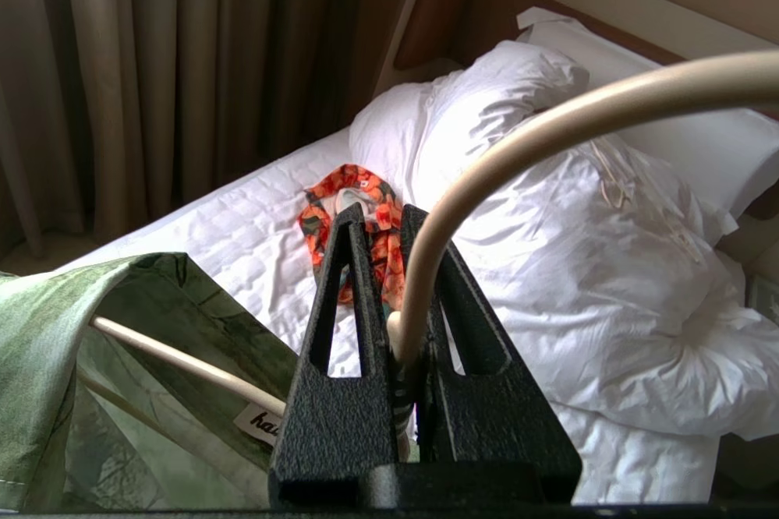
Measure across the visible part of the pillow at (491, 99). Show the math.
True span ≈ 37.9 cm
Edge pixels: (415, 158), (554, 51)
Span in pixels = sqrt((554 - 415)^2 + (158 - 51)^2) = 175 px
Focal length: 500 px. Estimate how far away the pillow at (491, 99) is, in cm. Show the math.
Depth = focal length * true span / span in pixels = 500 * 37.9 / 175 = 108.3 cm
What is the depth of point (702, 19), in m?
1.22
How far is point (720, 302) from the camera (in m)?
1.13
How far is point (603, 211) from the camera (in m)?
0.93
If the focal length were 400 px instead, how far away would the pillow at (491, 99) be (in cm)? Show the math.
Depth = focal length * true span / span in pixels = 400 * 37.9 / 175 = 86.6 cm
